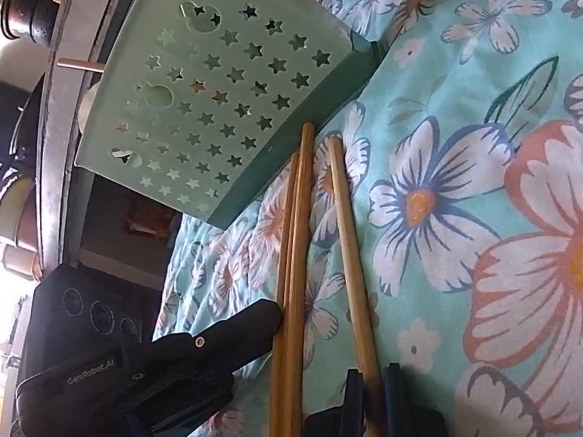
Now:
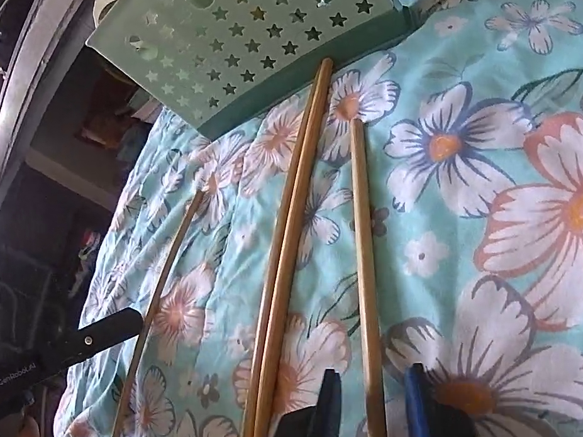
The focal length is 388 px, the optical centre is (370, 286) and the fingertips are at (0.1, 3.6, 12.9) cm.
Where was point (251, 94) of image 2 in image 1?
[246, 177]
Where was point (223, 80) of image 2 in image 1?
[213, 170]
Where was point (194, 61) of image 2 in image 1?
[179, 159]
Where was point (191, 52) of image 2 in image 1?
[173, 151]
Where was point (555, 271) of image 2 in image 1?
[558, 354]
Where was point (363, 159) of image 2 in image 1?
[352, 234]
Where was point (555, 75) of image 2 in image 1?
[528, 75]
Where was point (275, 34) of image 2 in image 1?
[244, 113]
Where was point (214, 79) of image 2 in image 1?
[204, 171]
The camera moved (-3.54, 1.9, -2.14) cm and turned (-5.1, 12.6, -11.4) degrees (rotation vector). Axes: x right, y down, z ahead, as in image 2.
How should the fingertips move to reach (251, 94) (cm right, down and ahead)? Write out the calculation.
Match in image 1: (246, 177)
Lens distortion: too large to triangulate
Depth by eye ≈ 24.2 cm
Right of the camera ≈ -8.4 cm
Down from the camera ≈ -13.6 cm
From the fingertips = (right, down, depth) − fingertips = (-8.4, -13.6, 24.2) − (0.1, 3.6, 12.9) = (-8.5, -17.2, 11.3) cm
Between the fingers? no
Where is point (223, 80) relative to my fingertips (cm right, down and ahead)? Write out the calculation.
Match in image 1: (213, 170)
Lens distortion: too large to triangulate
Depth by eye ≈ 23.0 cm
Right of the camera ≈ -10.3 cm
Down from the camera ≈ -14.4 cm
From the fingertips = (right, down, depth) − fingertips = (-10.3, -14.4, 23.0) − (0.1, 3.6, 12.9) = (-10.4, -18.0, 10.1) cm
Between the fingers? no
